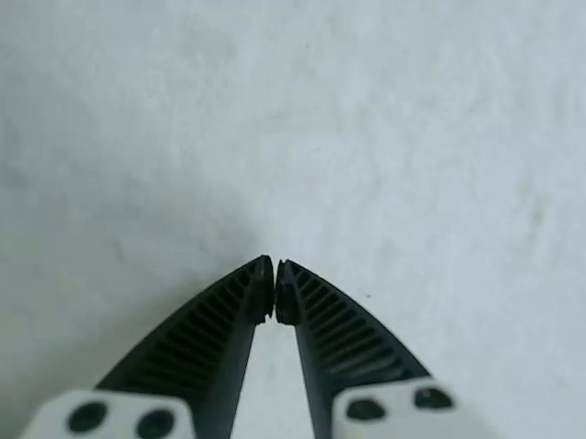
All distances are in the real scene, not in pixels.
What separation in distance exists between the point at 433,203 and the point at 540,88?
0.224 ft

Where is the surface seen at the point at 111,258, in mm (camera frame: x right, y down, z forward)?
(-61, 13, 141)

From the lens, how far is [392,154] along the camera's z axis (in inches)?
6.33

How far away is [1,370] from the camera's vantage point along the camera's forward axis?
0.449ft

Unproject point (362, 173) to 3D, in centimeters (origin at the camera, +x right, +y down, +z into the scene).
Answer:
(2.7, -1.8, 15.9)

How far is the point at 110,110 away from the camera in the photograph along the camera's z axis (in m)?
0.138

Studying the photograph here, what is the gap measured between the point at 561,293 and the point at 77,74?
21.2cm

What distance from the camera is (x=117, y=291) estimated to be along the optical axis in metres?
0.142

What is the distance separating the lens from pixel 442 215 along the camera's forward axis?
0.551 feet

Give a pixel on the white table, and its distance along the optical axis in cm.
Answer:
[365,110], 15.7 cm

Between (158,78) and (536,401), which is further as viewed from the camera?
(536,401)

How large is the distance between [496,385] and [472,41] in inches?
5.74

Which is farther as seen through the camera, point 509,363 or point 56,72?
point 509,363

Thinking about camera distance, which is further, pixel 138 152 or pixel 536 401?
pixel 536 401

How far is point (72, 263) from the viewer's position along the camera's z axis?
139 mm

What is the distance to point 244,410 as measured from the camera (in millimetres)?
157

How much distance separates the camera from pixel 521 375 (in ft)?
0.605

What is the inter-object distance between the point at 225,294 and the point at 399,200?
0.083 meters
